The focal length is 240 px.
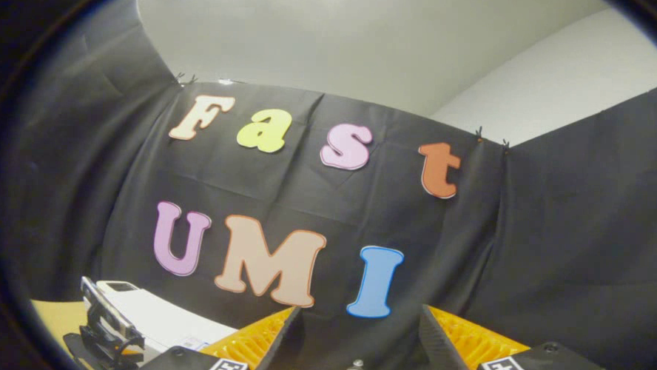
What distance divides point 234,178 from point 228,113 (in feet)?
1.103

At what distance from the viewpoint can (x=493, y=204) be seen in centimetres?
81.3

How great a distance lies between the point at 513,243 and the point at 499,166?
0.416 metres

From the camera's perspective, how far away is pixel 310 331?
0.727 m

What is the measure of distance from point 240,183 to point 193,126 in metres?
0.401

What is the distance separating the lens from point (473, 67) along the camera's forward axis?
1.306 meters

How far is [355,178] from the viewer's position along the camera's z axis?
36.32 inches

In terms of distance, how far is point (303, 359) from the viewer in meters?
0.682

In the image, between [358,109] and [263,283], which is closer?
[263,283]

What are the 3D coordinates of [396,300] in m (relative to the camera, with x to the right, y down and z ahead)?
(0.250, 0.500, 0.776)

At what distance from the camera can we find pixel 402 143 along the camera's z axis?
0.962 metres

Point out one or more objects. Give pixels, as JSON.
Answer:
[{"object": "microwave oven", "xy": [163, 321]}, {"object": "wall", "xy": [593, 247]}]

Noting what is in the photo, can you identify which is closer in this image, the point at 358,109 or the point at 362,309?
the point at 362,309

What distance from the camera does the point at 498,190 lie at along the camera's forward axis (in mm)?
828

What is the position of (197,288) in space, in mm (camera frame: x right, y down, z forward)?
(-503, 405, 701)

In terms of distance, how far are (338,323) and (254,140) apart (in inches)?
33.65

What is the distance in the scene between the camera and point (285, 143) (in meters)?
0.915

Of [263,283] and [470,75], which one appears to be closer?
[263,283]
